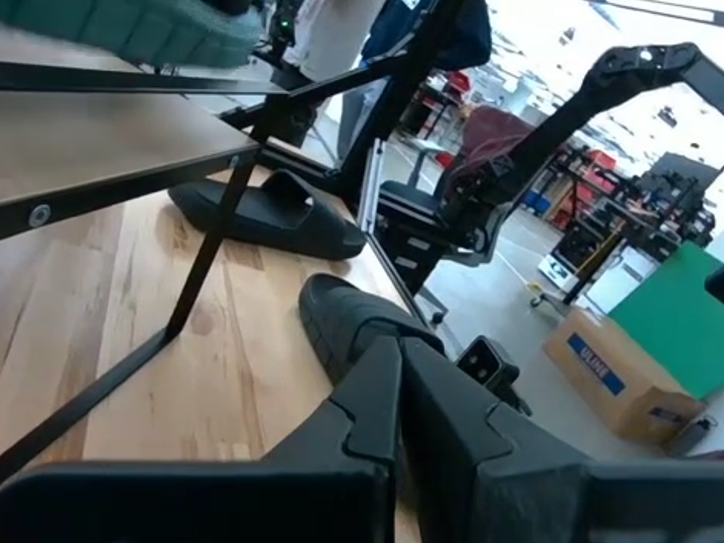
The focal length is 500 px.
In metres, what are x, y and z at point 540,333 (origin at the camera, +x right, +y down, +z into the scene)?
(1.354, 0.467, 3.765)

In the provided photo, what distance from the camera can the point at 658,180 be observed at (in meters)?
3.501

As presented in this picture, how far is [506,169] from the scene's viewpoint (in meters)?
0.880

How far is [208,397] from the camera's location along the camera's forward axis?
30.3 cm

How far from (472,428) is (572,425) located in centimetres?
299.8

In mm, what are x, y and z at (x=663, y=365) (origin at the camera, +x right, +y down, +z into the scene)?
(1983, 617, 3242)

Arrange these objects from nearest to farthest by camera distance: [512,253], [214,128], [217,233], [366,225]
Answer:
[214,128], [217,233], [366,225], [512,253]

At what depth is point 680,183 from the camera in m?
3.407

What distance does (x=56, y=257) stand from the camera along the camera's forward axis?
0.336 metres

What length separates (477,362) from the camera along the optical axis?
0.466m

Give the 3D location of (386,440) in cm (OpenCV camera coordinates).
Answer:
(0.3, 2.1, 6.2)

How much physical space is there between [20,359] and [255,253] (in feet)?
0.839

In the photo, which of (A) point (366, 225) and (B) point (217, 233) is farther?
(A) point (366, 225)

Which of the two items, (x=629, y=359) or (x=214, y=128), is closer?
(x=214, y=128)

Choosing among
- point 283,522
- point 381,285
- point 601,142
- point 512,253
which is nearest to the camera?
point 283,522

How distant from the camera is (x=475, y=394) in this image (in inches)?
2.97

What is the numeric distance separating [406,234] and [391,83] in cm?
26.1

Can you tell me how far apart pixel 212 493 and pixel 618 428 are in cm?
342.7

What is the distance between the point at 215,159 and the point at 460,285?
358.8cm

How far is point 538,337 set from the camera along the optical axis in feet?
11.953

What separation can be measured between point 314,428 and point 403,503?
0.921ft

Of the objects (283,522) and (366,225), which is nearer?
(283,522)

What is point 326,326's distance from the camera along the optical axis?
39.0 centimetres
